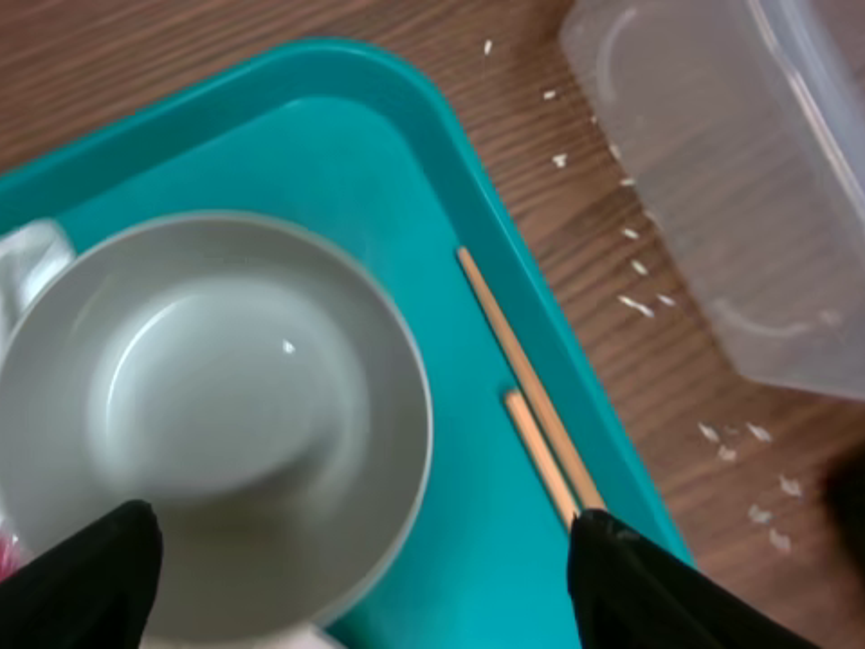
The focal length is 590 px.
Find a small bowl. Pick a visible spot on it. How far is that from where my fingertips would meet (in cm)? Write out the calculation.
Where the fingertips would meet: pixel (362, 532), depth ≈ 9.5 cm
Small bowl: pixel (211, 390), depth ≈ 20.0 cm
Forward = object depth - fingertip depth = 20.0 - 9.5 = 10.5 cm
Right of the fingertips ≈ -5.2 cm
Down from the fingertips ≈ -1.2 cm
Total distance = sqrt(forward^2 + right^2 + down^2) = sqrt(10.5^2 + (-5.2)^2 + (-1.2)^2) = 11.8 cm
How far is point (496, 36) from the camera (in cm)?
23.0
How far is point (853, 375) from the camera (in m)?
0.177
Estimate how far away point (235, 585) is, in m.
0.175
